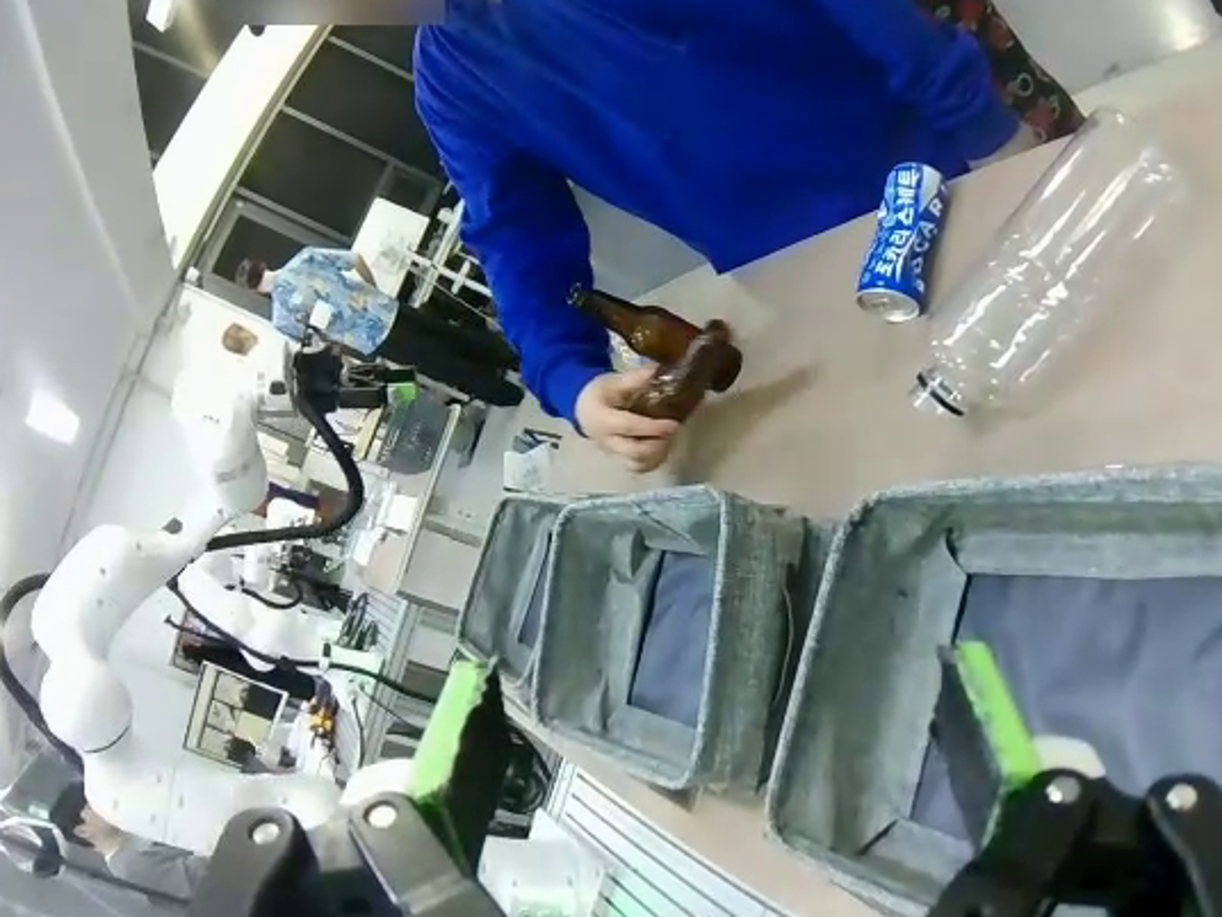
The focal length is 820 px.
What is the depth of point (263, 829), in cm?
9.9
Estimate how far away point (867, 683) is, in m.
0.50
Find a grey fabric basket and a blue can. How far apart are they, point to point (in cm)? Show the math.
Grey fabric basket: at (609, 541), depth ≈ 81.9 cm
Blue can: at (915, 199), depth ≈ 63.7 cm
Offset in the image plane ≈ 40.2 cm
Depth offset = 81.9 - 63.7 = 18.2 cm
Distance = √(offset in the image plane² + depth offset²) = √(40.2² + 18.2²) = 44.1 cm
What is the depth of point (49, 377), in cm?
348.8
